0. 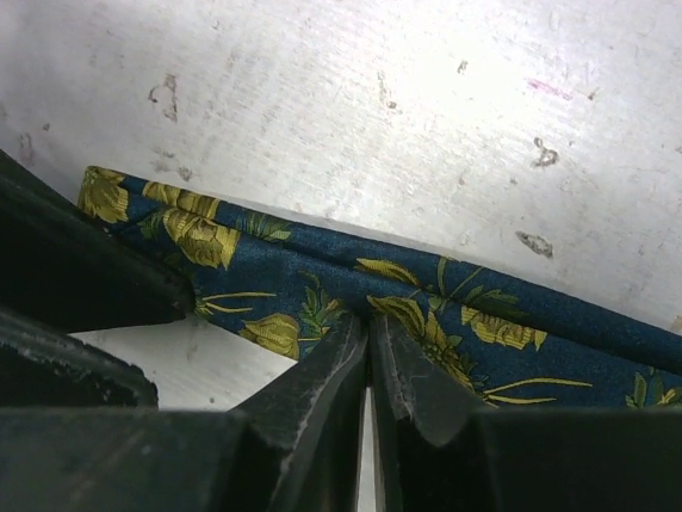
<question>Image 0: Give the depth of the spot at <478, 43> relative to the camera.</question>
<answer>137 mm.</answer>
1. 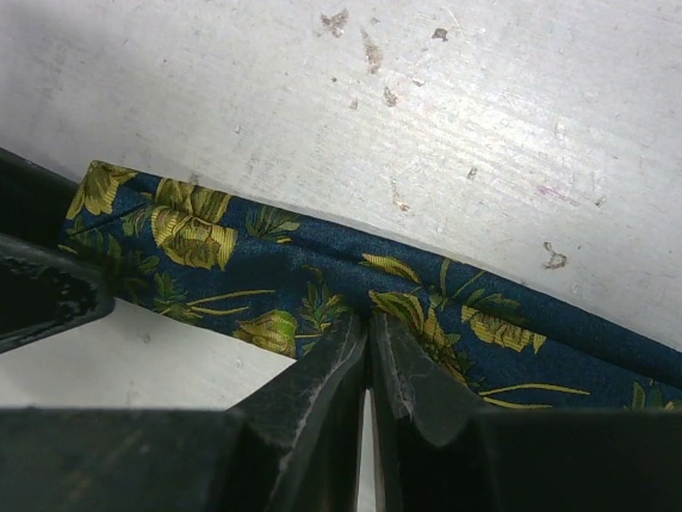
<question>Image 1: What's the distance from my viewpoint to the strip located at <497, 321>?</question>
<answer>133 mm.</answer>
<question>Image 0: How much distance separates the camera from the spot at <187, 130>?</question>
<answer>168 mm.</answer>
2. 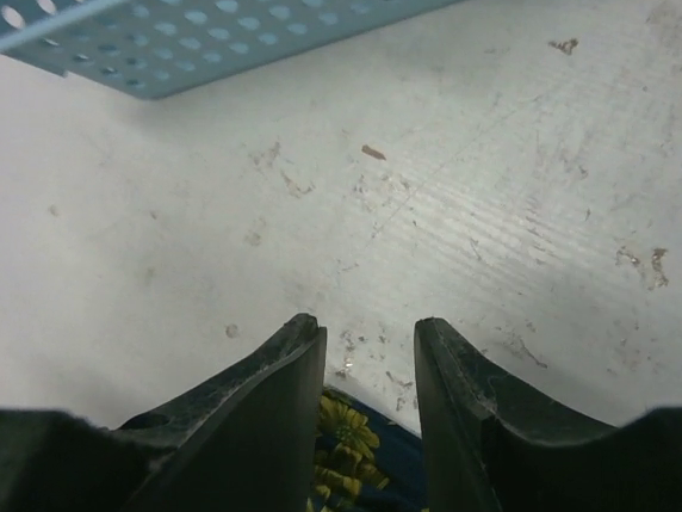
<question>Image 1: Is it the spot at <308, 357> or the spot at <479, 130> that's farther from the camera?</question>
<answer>The spot at <479, 130>.</answer>
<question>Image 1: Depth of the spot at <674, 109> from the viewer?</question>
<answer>126 mm.</answer>
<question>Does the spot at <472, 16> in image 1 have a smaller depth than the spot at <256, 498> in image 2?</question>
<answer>No.</answer>
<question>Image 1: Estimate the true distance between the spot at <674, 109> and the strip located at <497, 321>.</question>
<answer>71 mm.</answer>
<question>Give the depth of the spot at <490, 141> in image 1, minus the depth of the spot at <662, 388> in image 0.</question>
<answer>21 mm.</answer>
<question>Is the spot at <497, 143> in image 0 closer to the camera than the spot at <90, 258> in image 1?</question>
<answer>Yes.</answer>
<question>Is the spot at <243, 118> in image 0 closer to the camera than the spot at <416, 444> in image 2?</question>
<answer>Yes.</answer>
